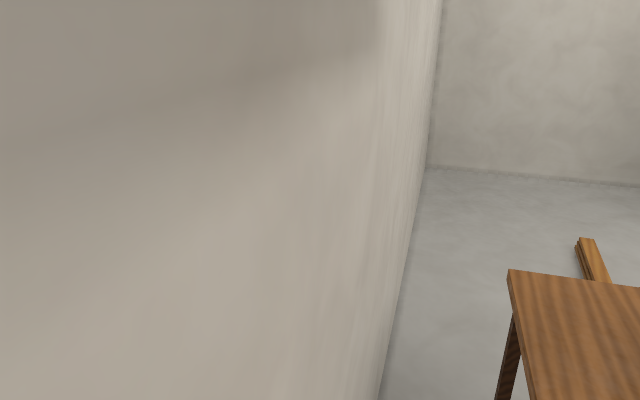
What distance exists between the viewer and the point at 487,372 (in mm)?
2287

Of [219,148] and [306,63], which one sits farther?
[306,63]

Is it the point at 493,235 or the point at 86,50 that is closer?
the point at 86,50

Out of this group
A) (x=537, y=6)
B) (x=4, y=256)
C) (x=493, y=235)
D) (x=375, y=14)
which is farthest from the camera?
(x=537, y=6)

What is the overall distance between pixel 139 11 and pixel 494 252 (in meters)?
3.594

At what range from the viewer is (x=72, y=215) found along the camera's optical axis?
0.186 metres

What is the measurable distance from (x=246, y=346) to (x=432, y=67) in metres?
3.963

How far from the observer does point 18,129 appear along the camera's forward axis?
15.7 cm

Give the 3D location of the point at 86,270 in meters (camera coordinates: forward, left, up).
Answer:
(0.197, 0.102, -0.031)

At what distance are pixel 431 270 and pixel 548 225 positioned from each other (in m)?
1.446

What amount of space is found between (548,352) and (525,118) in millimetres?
4203

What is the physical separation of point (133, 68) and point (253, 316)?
0.254 metres

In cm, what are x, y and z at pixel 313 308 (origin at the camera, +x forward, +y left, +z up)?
(62.6, 0.9, -15.0)

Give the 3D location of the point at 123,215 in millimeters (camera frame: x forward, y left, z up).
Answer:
(216, 94, -7)

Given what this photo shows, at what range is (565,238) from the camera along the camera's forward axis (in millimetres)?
3724

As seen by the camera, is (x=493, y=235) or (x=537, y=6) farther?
(x=537, y=6)

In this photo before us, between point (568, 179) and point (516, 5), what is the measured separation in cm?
196.6

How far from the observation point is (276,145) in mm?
408

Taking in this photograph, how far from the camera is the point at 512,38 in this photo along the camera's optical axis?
4.711 meters

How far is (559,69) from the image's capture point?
15.411 ft

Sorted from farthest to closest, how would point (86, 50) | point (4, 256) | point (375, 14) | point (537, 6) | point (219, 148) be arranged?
point (537, 6) > point (375, 14) > point (219, 148) > point (86, 50) > point (4, 256)

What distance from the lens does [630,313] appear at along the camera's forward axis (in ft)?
4.848

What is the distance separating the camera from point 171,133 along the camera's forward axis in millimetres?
247
